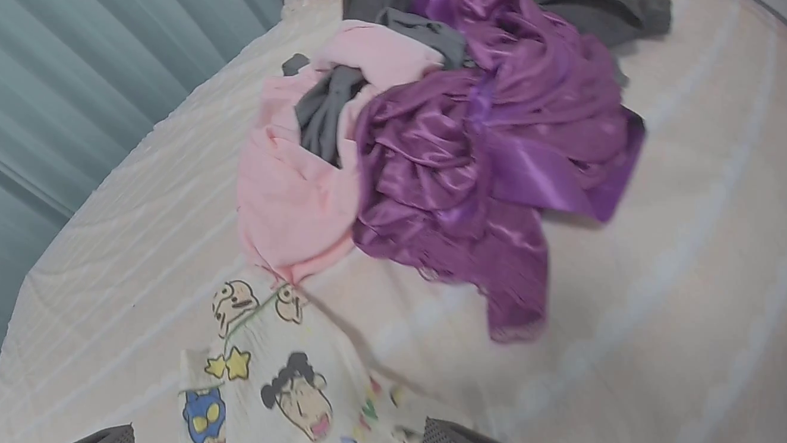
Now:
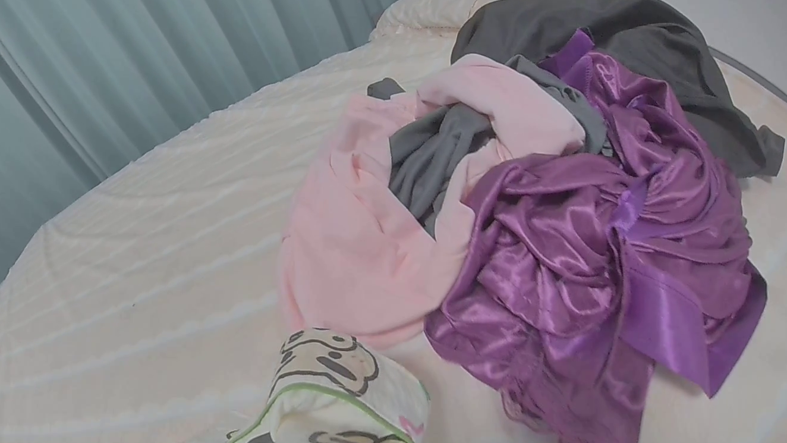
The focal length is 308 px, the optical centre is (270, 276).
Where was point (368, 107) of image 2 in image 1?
[278, 87]
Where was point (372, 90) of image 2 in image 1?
[285, 68]
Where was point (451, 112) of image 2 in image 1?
[335, 73]
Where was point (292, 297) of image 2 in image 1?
[253, 250]
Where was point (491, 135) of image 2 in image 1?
[364, 82]
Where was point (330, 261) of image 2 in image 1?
[272, 212]
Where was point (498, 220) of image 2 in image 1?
[378, 143]
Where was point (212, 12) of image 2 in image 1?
[130, 31]
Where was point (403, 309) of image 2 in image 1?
[333, 230]
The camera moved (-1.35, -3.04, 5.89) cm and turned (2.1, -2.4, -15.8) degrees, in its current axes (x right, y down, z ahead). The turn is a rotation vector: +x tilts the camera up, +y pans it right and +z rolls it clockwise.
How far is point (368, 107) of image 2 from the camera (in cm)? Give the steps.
In image 1: (278, 87)
Lens distortion: too large to triangulate
Estimated depth ≈ 24.5 cm
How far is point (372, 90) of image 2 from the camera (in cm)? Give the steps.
In image 1: (285, 68)
Lens distortion: too large to triangulate
Estimated depth ≈ 37.3 cm
